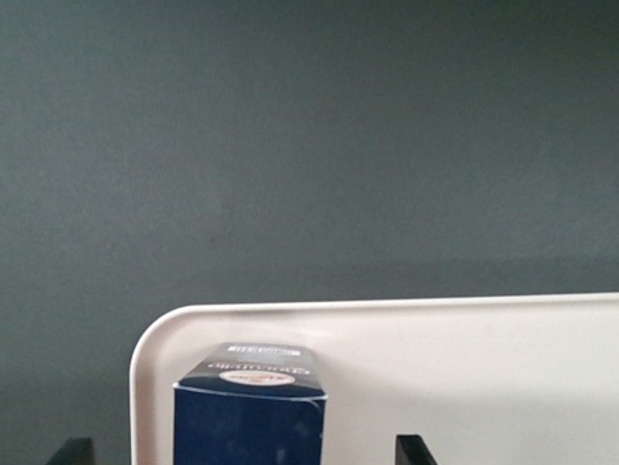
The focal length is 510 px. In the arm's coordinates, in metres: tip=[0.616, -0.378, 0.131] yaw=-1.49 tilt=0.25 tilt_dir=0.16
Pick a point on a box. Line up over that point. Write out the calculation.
Box: at (250, 407)
Spot straight below the gripper: (242, 431)
Offset right in the picture ≈ 0.003 m
Offset up in the picture ≈ 0.008 m
Picture right, in the arm's axes = (cos(yaw), sin(yaw)) = (cos(-1.49), sin(-1.49)) = (0.081, -0.997)
Picture up, in the arm's axes = (-sin(yaw), cos(yaw)) = (0.997, 0.081)
Move = offset right × picture right + offset up × picture up = 0.003 × (0.081, -0.997) + 0.008 × (0.997, 0.081) = (0.008, -0.002) m
Goal = tip + move = (0.616, -0.378) + (0.008, -0.002) = (0.624, -0.380) m
Distance to move = √(0.008² + (-0.002)²) = 0.008 m
Already lined up (within 0.02 m)? 0.008 < 0.02, so yes
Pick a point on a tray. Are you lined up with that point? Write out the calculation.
Tray: at (553, 404)
Spot straight below the gripper: (242, 431)
Offset right in the picture ≈ 0.157 m
Offset up in the picture ≈ -0.011 m, after correcting for the viewing angle (in raw pixels, the point is above the landing spot)
Picture right, in the arm's axes = (cos(yaw), sin(yaw)) = (cos(-1.49), sin(-1.49)) = (0.081, -0.997)
Picture up, in the arm's axes = (-sin(yaw), cos(yaw)) = (0.997, 0.081)
Move = offset right × picture right + offset up × picture up = 0.157 × (0.081, -0.997) + (-0.011) × (0.997, 0.081) = (0.002, -0.157) m
Goal = tip + move = (0.616, -0.378) + (0.002, -0.157) = (0.618, -0.535) m
Distance to move = √(0.002² + (-0.157)²) = 0.157 m
Lined up (within 0.02 m)? 0.157 ≥ 0.02, so no
